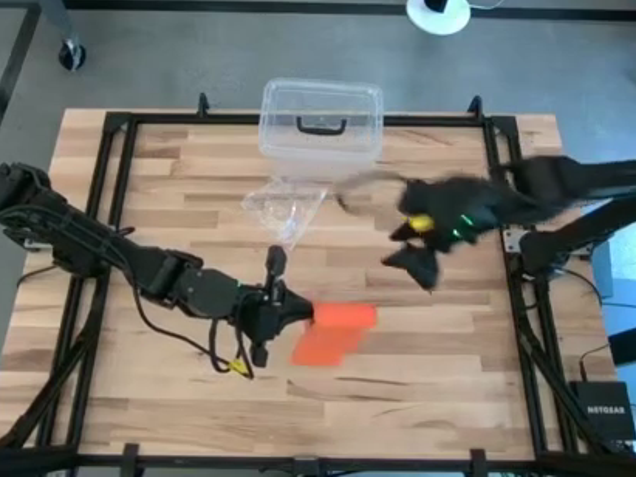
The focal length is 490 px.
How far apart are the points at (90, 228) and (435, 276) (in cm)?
47.4
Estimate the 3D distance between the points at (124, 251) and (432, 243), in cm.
43.4
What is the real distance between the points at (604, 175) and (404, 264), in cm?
27.3
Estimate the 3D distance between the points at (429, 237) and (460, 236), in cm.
4.4
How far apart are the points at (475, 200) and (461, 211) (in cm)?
2.0
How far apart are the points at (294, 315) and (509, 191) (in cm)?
36.2
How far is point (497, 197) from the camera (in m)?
0.593
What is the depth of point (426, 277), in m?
0.651
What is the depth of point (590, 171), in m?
0.617
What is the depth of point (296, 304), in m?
0.753
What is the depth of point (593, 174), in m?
0.616
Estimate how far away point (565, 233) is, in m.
0.869
